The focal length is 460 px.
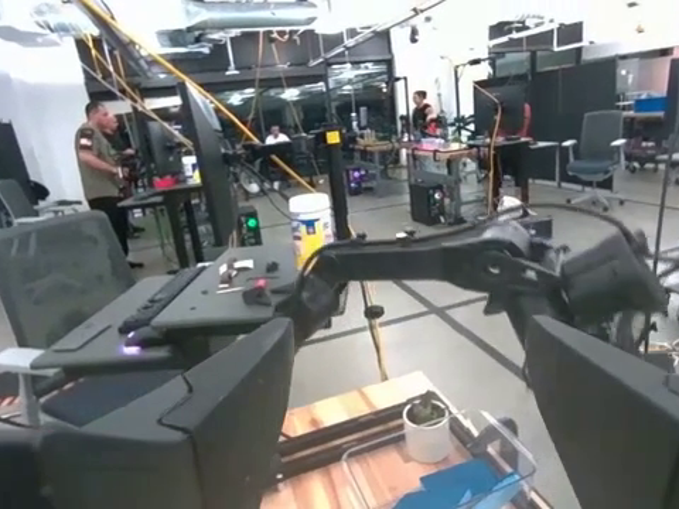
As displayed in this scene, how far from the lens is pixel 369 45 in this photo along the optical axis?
6014 mm

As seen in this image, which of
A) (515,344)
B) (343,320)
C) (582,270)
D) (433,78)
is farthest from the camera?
(433,78)

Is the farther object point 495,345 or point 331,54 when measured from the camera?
point 331,54

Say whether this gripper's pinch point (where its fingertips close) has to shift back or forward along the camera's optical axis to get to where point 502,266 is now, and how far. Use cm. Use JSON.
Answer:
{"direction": "forward", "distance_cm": 30.5}

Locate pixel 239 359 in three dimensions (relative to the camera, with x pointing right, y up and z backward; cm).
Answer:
(-1.7, -1.8, -8.1)

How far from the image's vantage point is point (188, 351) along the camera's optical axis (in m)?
1.122

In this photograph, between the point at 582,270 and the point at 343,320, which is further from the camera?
the point at 343,320

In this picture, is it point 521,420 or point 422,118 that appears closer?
point 521,420

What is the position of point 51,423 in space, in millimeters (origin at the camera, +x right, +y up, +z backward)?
(-956, -564, -1579)

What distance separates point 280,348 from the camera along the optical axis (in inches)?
3.66

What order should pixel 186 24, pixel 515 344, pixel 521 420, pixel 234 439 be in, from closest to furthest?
pixel 234 439
pixel 521 420
pixel 515 344
pixel 186 24

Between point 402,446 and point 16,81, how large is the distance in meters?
5.908

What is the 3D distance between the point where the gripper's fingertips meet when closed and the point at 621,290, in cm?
34.6

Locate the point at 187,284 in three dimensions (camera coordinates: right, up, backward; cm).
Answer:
(-46.7, -9.4, -145.2)

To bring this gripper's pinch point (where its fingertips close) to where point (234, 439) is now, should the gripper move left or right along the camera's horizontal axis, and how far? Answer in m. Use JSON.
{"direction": "left", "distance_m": 0.034}

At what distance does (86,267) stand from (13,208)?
9.027 ft

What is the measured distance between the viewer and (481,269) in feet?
1.396

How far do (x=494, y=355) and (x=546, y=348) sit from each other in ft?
9.087

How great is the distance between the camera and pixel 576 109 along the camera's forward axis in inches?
202.63

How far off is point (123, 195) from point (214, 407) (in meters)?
4.524

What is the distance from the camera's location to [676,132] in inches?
96.70

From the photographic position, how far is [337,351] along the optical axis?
2.937m

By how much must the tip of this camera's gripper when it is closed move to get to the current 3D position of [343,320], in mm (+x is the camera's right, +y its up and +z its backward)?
(15, -461, -3246)

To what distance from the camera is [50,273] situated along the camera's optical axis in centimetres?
173.7

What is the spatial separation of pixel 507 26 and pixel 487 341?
4.288m

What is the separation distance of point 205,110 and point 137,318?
58.4cm

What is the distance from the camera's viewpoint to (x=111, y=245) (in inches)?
77.02
